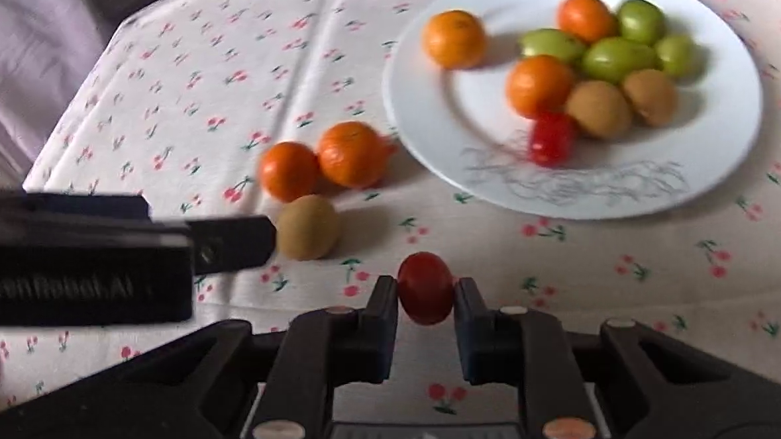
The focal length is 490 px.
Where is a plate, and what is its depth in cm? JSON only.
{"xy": [715, 125], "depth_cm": 20.7}
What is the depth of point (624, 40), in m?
0.23
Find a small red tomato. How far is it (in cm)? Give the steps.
Position in the image: (424, 281)
Edges: (425, 251), (425, 325)
Span in pixels = 325 - 251 = 74 px
Real span ≈ 2.2 cm
Distance = focal length · real span / span in pixels = 490 · 2.2 / 74 = 14.6 cm
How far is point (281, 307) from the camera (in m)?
0.20
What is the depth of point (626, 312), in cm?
17.0
